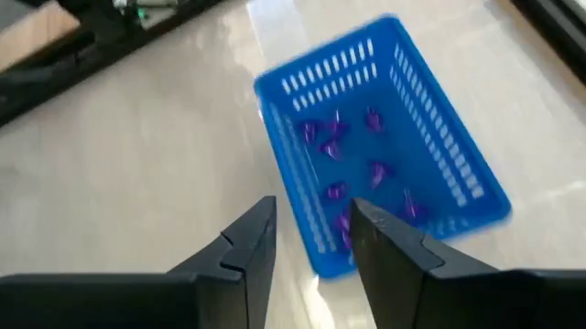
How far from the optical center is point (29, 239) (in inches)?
12.94

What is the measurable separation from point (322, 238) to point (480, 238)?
11.0 centimetres

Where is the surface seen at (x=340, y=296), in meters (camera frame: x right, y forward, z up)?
(0.036, 0.220, -0.099)

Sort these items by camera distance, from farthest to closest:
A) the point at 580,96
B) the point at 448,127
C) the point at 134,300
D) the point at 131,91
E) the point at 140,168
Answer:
1. the point at 131,91
2. the point at 140,168
3. the point at 580,96
4. the point at 448,127
5. the point at 134,300

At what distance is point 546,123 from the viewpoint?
0.213 m

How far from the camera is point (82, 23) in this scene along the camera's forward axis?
0.326 meters

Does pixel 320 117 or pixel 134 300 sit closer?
pixel 134 300

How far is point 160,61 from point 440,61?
300mm

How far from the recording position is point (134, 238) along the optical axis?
0.946 feet

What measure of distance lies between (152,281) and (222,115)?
27.8 centimetres

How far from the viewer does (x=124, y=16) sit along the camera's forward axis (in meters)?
0.341

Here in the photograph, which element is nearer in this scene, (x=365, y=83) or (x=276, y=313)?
(x=276, y=313)

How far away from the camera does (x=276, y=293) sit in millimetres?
234

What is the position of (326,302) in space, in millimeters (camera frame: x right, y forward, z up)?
(26, 221, -104)

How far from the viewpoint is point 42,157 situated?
1.190 feet

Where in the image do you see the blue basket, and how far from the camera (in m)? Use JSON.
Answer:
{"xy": [385, 137], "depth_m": 0.241}

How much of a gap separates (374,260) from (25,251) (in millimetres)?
405

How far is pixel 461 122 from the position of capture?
6.84 inches
